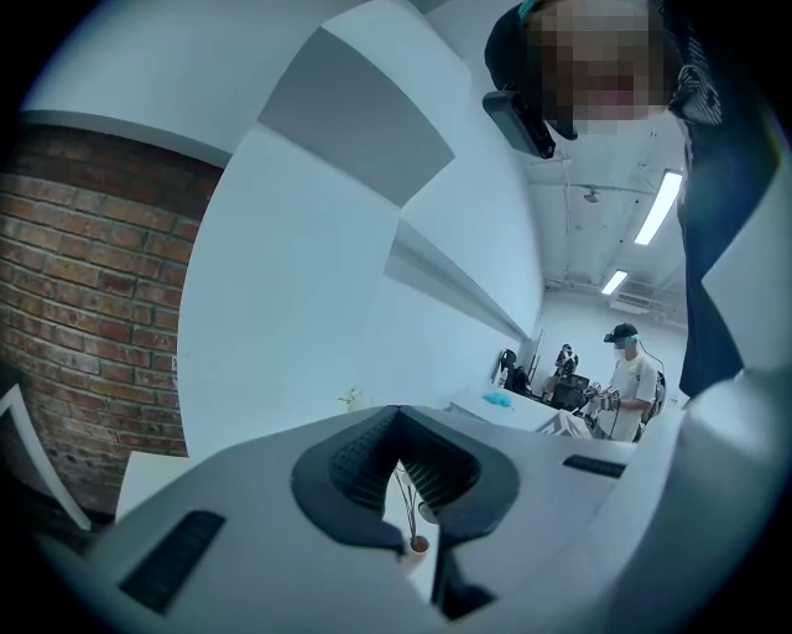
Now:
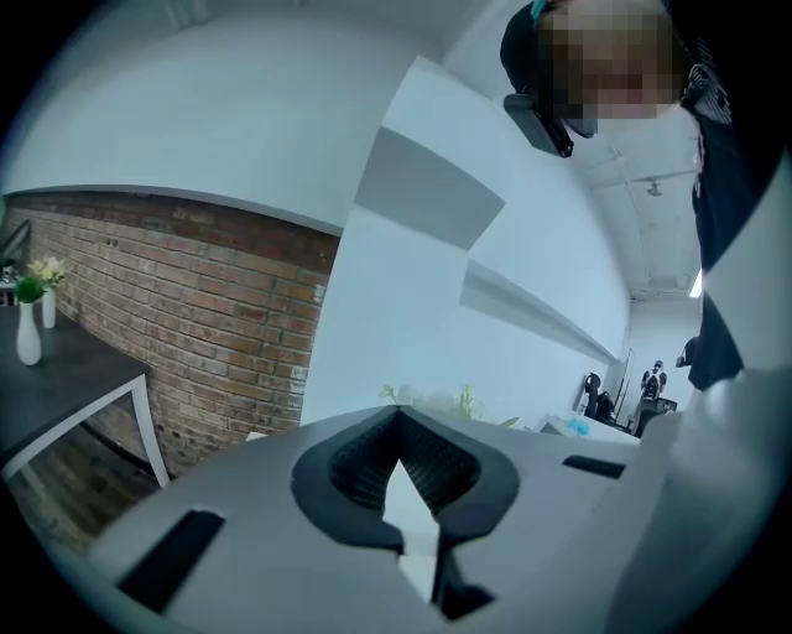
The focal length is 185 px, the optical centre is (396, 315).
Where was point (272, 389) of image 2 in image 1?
[153, 388]
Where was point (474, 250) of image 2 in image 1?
[407, 209]
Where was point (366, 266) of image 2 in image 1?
[258, 208]
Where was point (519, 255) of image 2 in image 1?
[454, 228]
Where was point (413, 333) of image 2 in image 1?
[323, 307]
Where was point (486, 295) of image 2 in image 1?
[414, 267]
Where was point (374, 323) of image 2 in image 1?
[265, 293]
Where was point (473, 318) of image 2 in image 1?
[398, 292]
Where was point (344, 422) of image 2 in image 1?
on the gripper
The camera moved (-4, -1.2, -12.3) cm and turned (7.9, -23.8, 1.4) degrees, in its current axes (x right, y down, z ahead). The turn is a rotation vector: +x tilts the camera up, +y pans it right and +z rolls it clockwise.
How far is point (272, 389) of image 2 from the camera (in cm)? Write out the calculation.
Match in image 1: (153, 388)
Lens distortion: too large to triangulate
Depth: about 58.3 cm
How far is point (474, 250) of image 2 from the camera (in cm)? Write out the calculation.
Match in image 1: (407, 209)
Lens distortion: too large to triangulate
Depth: about 62.3 cm
